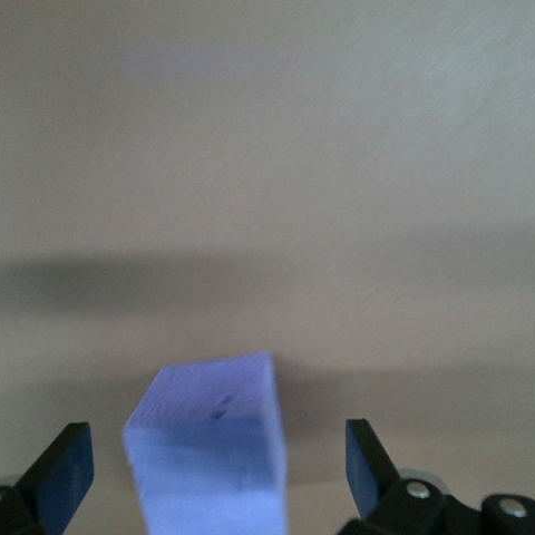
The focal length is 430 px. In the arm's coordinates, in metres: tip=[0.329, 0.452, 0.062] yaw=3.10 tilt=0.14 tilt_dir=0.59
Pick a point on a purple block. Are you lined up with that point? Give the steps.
Purple block: at (213, 446)
Where the gripper would land: (220, 426)
Gap right in the image ≈ -0.002 m
Gap up in the image ≈ -0.005 m
Image right, in the arm's axes = (cos(yaw), sin(yaw)) = (cos(3.10), sin(3.10)) = (-0.999, 0.042)
Image up, in the arm's axes = (-sin(yaw), cos(yaw)) = (-0.042, -0.999)
Move = gap right · image right + gap up · image up = -0.002 · (-0.999, 0.042) + (-0.005) · (-0.042, -0.999) = (0.002, 0.005) m
Target = tip + move = (0.329, 0.452) + (0.002, 0.005) = (0.331, 0.457) m
Length of the move = √(0.002² + 0.005²) = 0.005 m
Lined up (within 0.02 m)? 0.005 < 0.02, so yes
